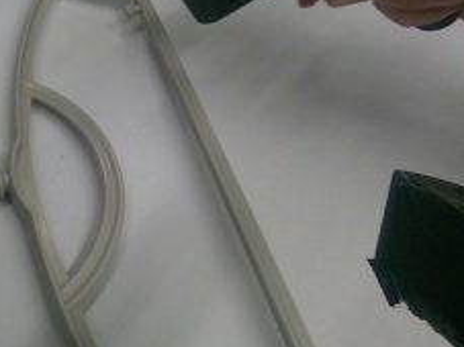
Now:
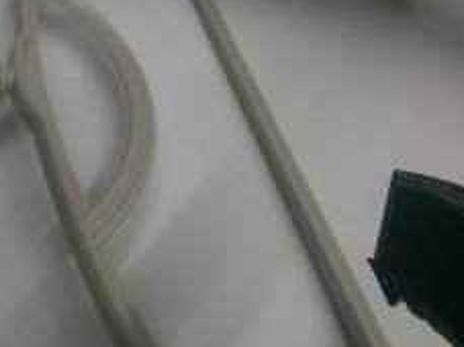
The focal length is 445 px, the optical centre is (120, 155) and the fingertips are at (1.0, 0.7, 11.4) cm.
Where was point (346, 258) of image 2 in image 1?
[289, 291]
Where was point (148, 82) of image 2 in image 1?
[122, 162]
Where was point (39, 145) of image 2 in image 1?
[29, 234]
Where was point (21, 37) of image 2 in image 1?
[15, 145]
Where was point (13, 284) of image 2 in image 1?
out of view
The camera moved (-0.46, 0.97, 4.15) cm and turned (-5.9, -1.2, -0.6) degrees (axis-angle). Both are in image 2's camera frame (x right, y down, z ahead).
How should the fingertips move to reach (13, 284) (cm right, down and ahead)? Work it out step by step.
Match in image 1: out of view, so can't triangulate
Depth ≈ 13.6 cm
Right of the camera = (x − centre x) × depth ÷ focal length = (13 − 120) × 13.6 ÷ 445 = -3.3 cm
Down from the camera = (y − centre y) × depth ÷ focal length = (284 − 155) × 13.6 ÷ 445 = 3.9 cm
Offset = (right, down, depth) − fingertips = (-3.3, 3.9, 13.6) − (1.0, 0.7, 11.4) = (-4.3, 3.2, 2.2) cm
Between the fingers? no
